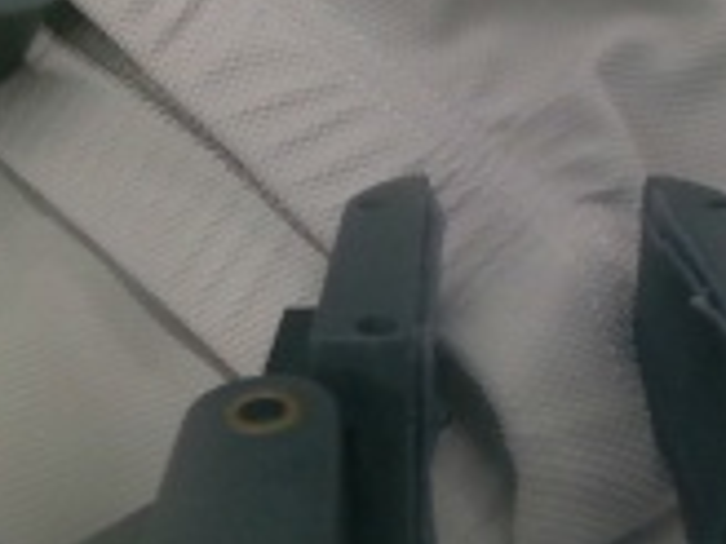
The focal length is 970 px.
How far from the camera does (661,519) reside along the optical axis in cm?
9.2

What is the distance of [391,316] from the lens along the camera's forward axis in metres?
0.073

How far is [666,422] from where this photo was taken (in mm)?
86

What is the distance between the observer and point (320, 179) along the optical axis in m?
0.106

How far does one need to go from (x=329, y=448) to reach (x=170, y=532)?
0.43 inches

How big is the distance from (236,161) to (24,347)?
0.031 m

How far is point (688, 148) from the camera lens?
10.7 centimetres

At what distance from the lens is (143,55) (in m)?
0.119

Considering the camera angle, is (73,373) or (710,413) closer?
(710,413)

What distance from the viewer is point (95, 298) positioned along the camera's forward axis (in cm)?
11.3

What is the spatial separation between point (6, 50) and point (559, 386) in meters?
0.074

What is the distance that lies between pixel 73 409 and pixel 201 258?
0.067 feet

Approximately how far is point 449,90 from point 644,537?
55 millimetres

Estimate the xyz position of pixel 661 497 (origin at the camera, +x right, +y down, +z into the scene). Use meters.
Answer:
(0.028, 0.021, 0.091)

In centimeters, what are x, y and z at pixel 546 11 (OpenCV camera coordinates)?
(2.3, -3.3, 11.8)

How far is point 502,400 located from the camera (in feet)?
0.303

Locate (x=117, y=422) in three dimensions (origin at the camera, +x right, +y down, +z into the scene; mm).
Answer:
(-26, 16, 106)

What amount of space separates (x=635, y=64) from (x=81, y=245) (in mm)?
69

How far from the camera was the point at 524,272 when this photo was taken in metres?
0.097

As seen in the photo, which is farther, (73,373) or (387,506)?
(73,373)
